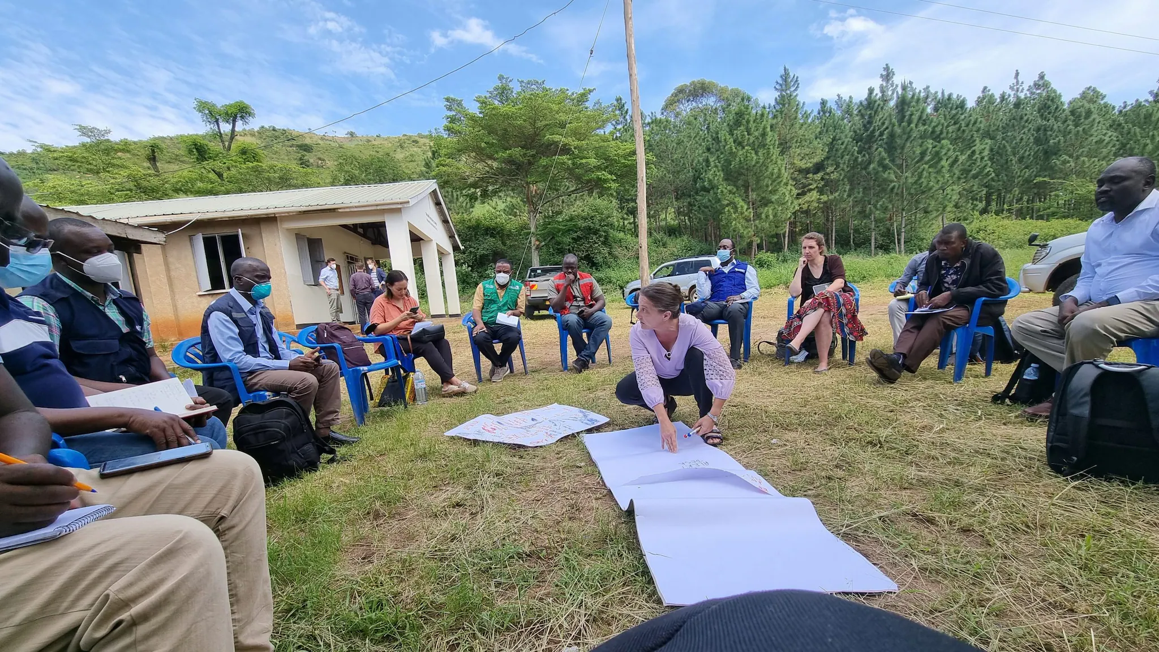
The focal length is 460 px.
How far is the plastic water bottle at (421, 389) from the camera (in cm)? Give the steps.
Edge pixels: (418, 369), (422, 404)
True size ≈ 31.6 cm
Size in the image = √((422 − 418)² + (404 − 369)²) = 35 px
Depth = focal length × true size / size in the image = 460 × 31.6 / 35 = 415.3 cm
